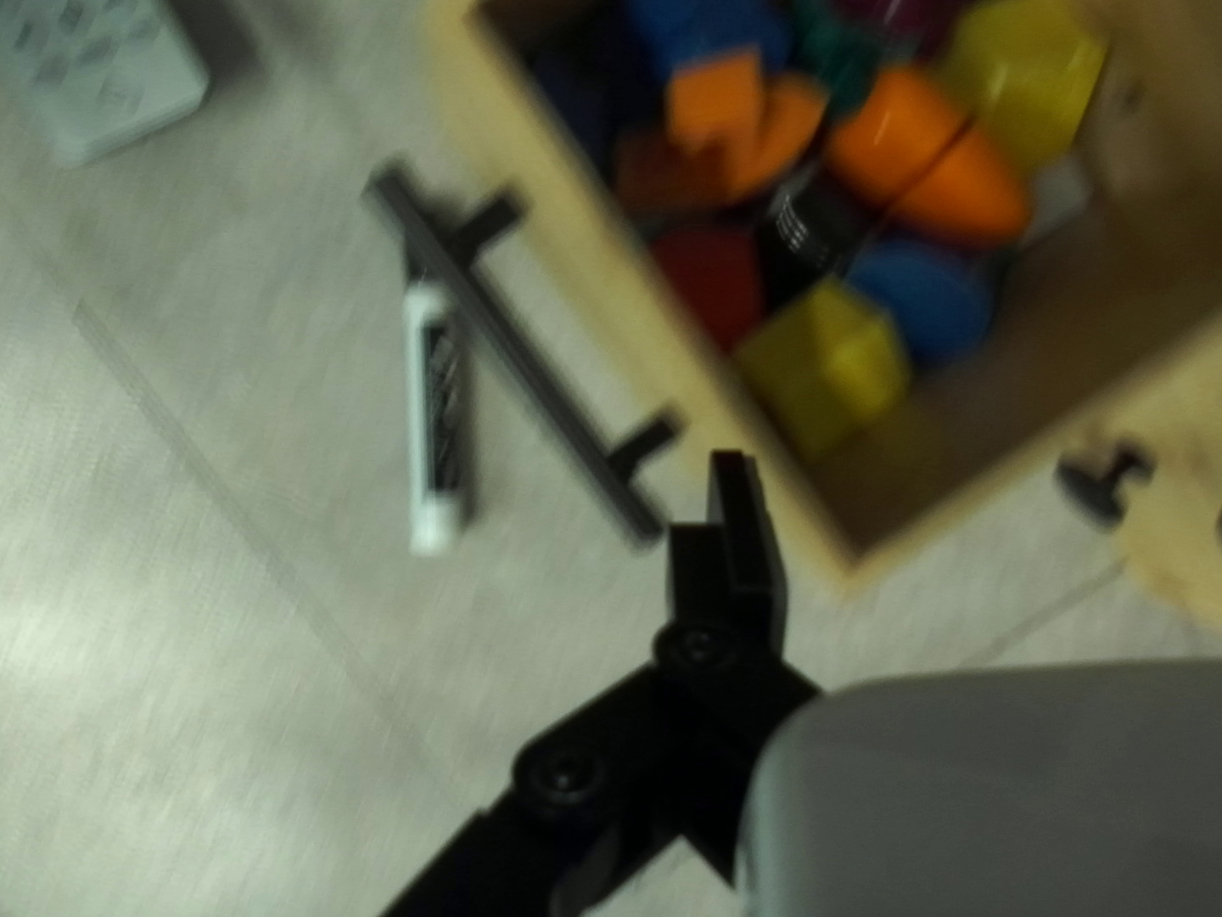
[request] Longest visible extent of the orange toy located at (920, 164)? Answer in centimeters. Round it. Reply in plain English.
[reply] Measured along its longest side, the orange toy located at (920, 164) is about 6 centimeters.
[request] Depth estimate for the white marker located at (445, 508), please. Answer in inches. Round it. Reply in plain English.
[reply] The camera is separated from the white marker located at (445, 508) by 13 inches.
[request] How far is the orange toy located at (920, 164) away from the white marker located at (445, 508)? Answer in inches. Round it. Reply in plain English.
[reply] The distance of the orange toy located at (920, 164) from the white marker located at (445, 508) is about 7 inches.
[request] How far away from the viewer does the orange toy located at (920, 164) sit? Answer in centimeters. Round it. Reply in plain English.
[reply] Seen from the camera, the orange toy located at (920, 164) lies at a depth of 26 centimeters.
